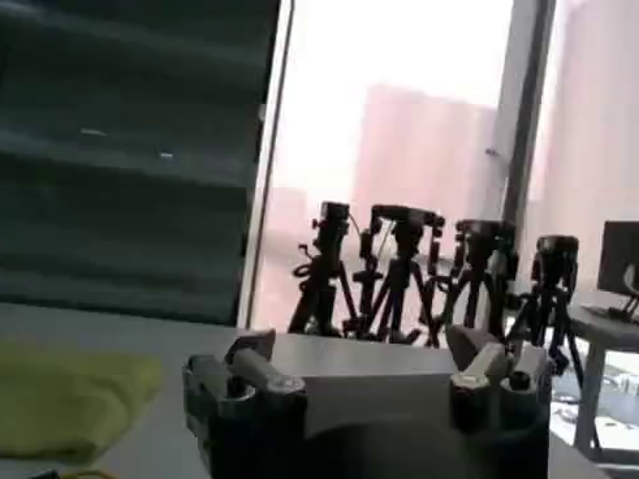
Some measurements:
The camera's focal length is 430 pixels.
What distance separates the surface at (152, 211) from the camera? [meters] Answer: 1.51
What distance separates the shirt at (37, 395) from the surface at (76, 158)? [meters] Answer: 0.86
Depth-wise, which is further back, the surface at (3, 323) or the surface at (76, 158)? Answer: surface at (76, 158)
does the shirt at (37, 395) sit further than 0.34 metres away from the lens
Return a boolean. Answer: true
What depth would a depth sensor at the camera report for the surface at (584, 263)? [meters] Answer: 1.90
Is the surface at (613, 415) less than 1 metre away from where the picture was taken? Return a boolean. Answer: false
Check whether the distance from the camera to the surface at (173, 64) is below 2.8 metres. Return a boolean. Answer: true
